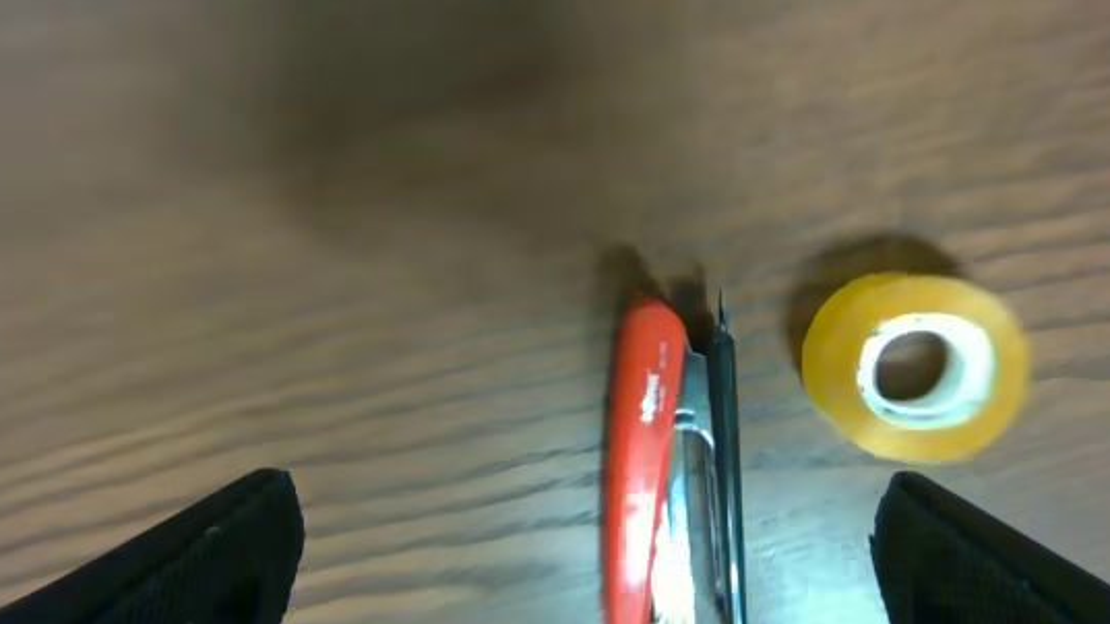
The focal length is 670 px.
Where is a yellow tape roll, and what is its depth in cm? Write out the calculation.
Location: (937, 426)
Edge pixels: (803, 358), (1026, 379)
Span in pixels = √((1026 - 803)² + (379 - 358)²) = 224 px
Physical span ≈ 5.9 cm
Depth = focal length × physical span / span in pixels = 670 × 5.9 / 224 = 17.6 cm
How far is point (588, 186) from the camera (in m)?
0.197
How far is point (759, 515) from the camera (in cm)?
20.3
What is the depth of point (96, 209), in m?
0.199
